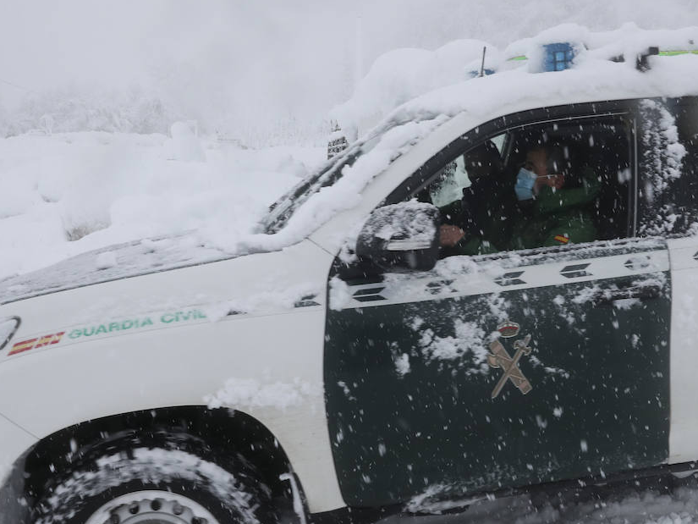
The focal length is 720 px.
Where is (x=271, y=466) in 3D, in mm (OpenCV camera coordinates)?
(-292, 775, 2722)

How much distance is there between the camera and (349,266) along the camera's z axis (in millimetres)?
2526

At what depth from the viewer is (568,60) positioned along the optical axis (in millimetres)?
2983

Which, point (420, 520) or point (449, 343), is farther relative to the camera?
point (420, 520)

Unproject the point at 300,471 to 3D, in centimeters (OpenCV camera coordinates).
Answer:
(-17, 75, 256)

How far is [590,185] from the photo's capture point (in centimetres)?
304

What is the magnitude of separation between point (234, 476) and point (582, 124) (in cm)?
187

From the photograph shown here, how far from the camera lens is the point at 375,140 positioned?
314cm

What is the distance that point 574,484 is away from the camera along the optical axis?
278 centimetres

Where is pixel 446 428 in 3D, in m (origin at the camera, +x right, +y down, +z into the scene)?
(0.36, 0.61, 2.59)

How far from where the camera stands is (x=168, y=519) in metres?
2.54

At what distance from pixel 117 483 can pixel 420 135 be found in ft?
5.30

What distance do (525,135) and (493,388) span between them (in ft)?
3.34

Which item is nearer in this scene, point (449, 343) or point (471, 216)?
point (449, 343)

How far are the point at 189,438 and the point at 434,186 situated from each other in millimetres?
1456

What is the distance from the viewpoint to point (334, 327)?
250 cm

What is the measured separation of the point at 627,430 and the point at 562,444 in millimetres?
269

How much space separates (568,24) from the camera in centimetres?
323

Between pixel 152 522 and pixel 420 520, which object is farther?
pixel 420 520

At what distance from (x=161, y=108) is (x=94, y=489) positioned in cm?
6066

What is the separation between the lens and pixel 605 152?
115 inches
